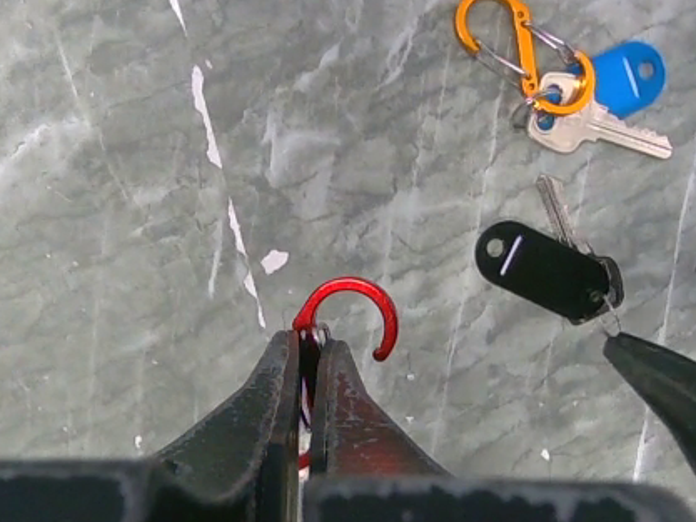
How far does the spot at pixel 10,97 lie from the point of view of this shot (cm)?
approximately 19.1 cm

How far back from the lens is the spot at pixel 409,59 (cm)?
approximately 20.7 cm

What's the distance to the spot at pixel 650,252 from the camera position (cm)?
approximately 22.7 cm

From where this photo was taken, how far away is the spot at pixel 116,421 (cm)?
approximately 20.7 cm

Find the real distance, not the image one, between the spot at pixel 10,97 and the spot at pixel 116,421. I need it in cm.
approximately 10.4 cm

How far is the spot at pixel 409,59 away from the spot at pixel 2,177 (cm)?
approximately 12.9 cm

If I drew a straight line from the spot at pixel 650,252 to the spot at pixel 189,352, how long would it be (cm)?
approximately 16.0 cm

